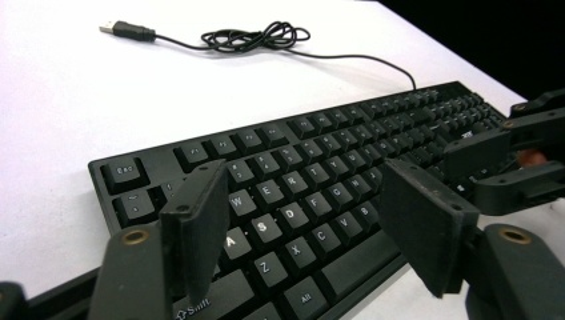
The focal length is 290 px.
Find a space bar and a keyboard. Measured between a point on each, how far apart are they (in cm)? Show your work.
Space bar: at (356, 266), depth ≈ 15.6 cm
Keyboard: at (311, 255), depth ≈ 15.0 cm
Offset across the image ≈ 2.6 cm
Depth offset = 15.6 - 15.0 = 0.6 cm
Total distance = sqrt(offset across the image^2 + depth offset^2) = sqrt(2.6^2 + 0.6^2) = 2.7 cm
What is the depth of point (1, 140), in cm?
16.3
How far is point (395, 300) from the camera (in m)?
0.169
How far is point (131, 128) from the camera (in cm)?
19.6
